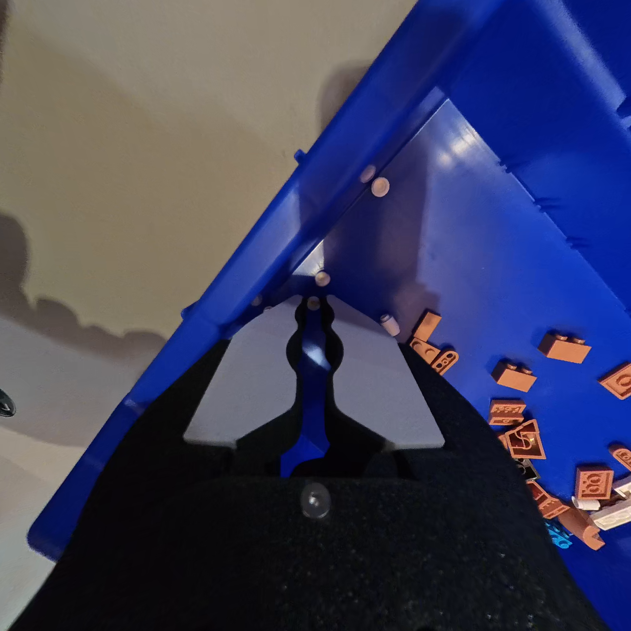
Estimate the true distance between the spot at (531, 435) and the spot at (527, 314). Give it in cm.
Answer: Around 7.7cm.
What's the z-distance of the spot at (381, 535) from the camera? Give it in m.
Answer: Around 0.046m.
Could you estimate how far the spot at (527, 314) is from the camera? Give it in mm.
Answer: Around 134mm.
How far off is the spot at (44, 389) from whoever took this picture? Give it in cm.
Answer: Around 21.5cm.
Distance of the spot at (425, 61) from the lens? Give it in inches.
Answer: Around 2.7in.
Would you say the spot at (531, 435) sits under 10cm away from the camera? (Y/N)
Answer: N.
